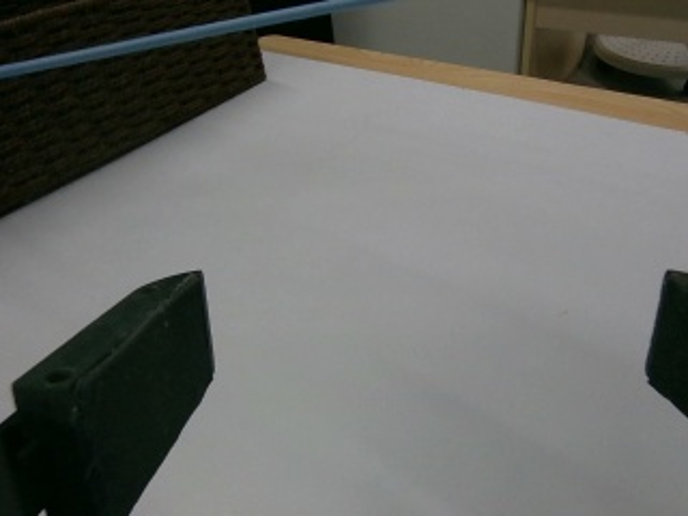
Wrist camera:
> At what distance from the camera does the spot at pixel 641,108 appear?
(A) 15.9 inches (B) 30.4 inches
A
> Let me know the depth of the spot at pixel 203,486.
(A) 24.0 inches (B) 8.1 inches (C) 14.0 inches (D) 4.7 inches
B
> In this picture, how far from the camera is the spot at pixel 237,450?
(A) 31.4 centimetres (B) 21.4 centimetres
B
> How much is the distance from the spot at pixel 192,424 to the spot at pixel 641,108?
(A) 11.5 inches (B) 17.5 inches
B
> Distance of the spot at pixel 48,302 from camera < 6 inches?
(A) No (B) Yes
A
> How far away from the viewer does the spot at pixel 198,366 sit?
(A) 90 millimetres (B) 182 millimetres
A
